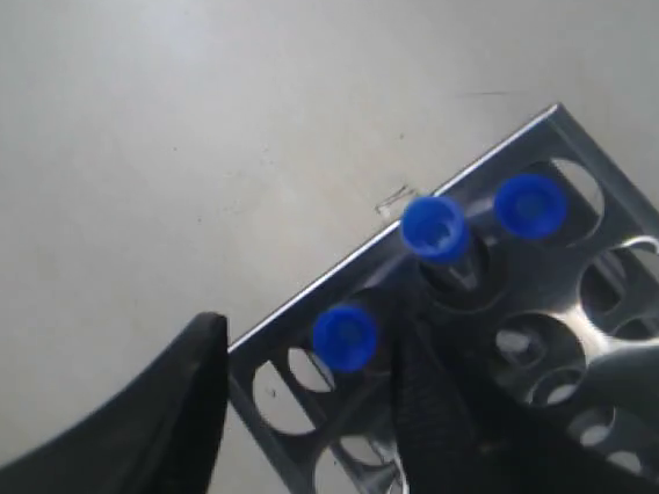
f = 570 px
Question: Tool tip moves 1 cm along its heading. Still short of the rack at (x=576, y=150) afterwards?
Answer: Yes

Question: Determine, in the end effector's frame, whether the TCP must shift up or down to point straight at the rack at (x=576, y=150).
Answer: Up

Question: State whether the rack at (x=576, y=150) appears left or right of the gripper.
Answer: right

